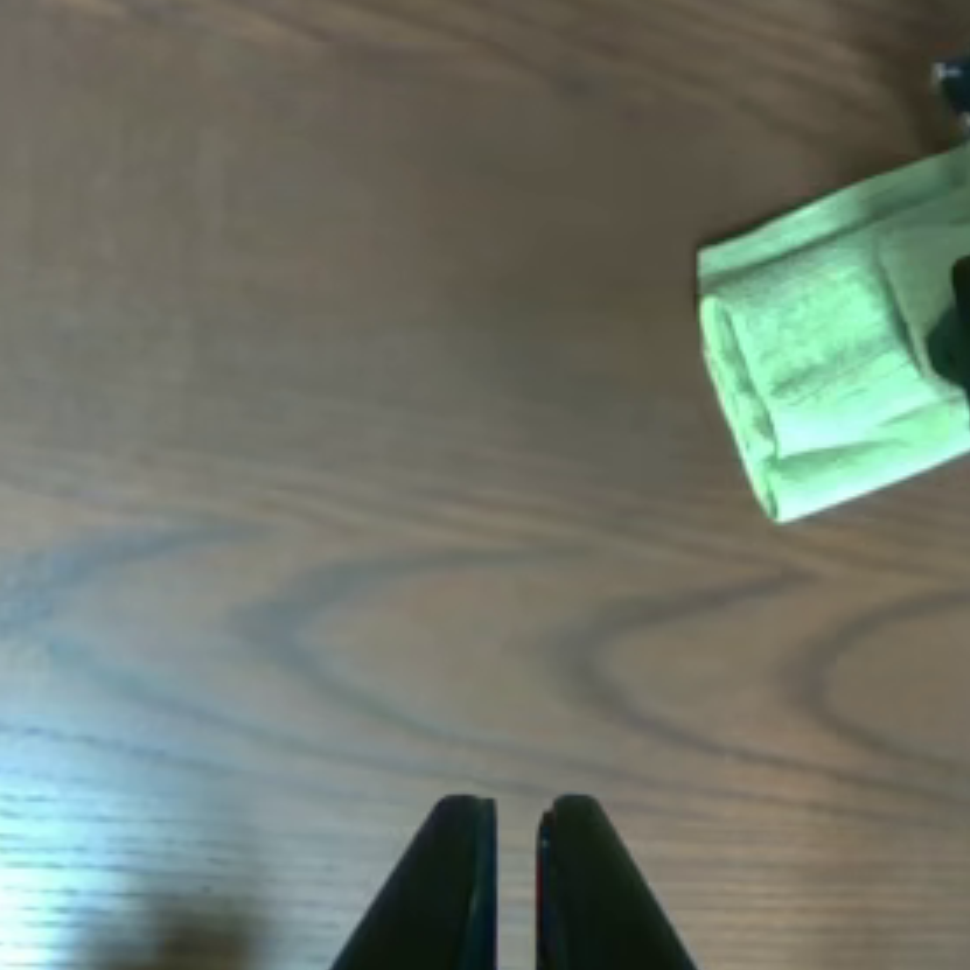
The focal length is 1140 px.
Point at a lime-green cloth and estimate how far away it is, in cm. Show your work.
Pixel: (831, 285)
Opposite edges: (841, 195), (945, 459)
Span in pixels = sqrt((945 - 841)^2 + (459 - 195)^2) = 284 px
True span: about 11.6 cm
Depth = focal length * true span / span in pixels = 1140 * 11.6 / 284 = 46.6 cm
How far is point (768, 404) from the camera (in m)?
0.440
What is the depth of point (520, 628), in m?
0.428
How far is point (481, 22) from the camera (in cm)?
44.5
